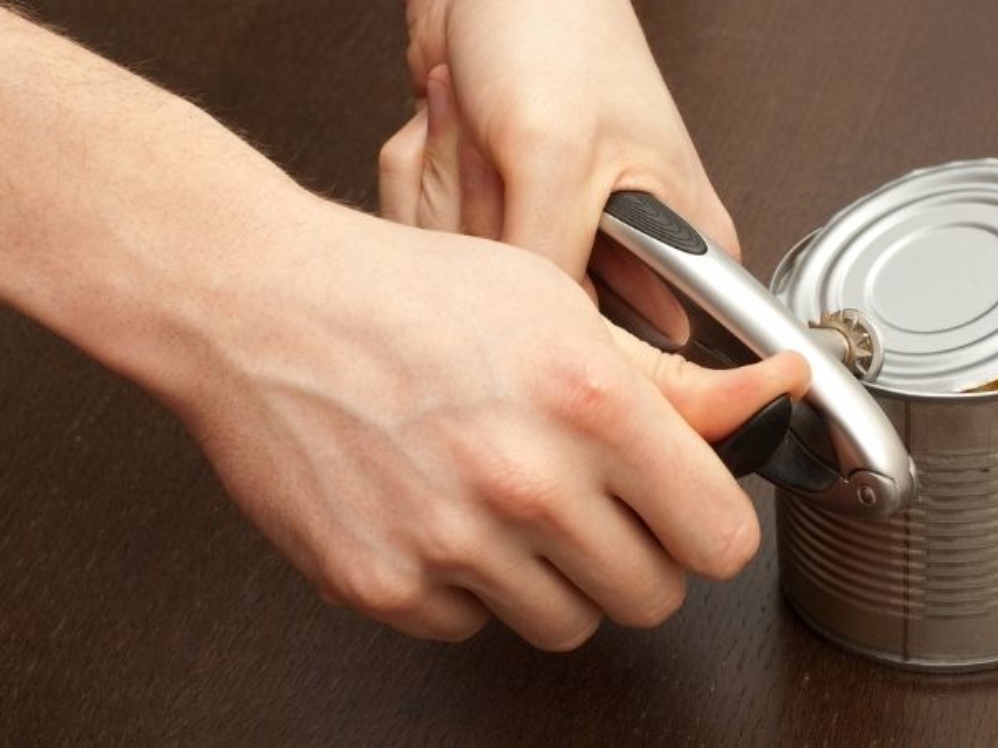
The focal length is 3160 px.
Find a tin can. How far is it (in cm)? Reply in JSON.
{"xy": [972, 519], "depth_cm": 76.3}
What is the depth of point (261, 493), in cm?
72.9
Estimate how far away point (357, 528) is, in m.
0.72
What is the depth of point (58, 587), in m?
0.84
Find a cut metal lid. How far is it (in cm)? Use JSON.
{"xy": [955, 269], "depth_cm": 77.6}
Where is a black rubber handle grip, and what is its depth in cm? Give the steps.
Position in the image: (655, 221)
Opposite edges: (609, 196), (708, 249)
Span in the image = √((708 - 609)² + (249 - 196)²) = 112 px
Actual span ≈ 2.8 cm
Depth = focal length · actual span / span in the image = 3160 · 2.8 / 112 = 79.0 cm
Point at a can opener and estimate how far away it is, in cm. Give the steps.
Position in the image: (761, 334)
Opposite edges: (619, 191), (897, 510)
Span in the image = √((897 - 619)² + (510 - 191)²) = 423 px
Actual span ≈ 9.9 cm
Depth = focal length · actual span / span in the image = 3160 · 9.9 / 423 = 74.0 cm
